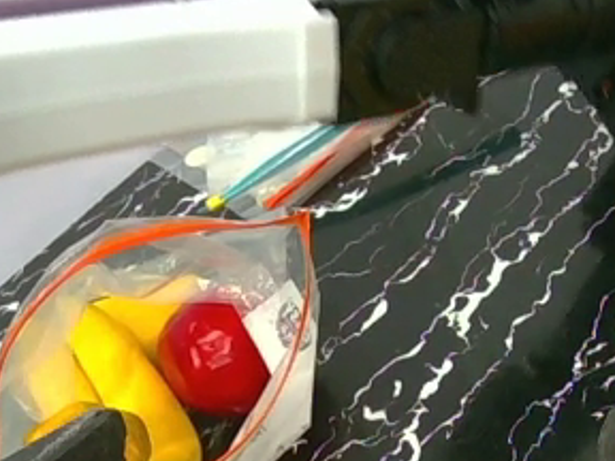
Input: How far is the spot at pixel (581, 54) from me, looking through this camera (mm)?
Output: The spot at pixel (581, 54) lies at roughly 467 millimetres from the camera.
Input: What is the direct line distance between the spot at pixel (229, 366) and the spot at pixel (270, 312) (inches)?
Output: Going straight from the spot at pixel (229, 366) to the spot at pixel (270, 312) covers 2.0 inches.
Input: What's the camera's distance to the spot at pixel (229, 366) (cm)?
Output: The distance from the camera to the spot at pixel (229, 366) is 46.3 centimetres.
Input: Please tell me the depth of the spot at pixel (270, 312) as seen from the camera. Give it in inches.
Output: The depth of the spot at pixel (270, 312) is 17.0 inches.
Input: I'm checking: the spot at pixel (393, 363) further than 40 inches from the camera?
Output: Nope
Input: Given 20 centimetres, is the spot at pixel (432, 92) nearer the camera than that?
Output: Nope
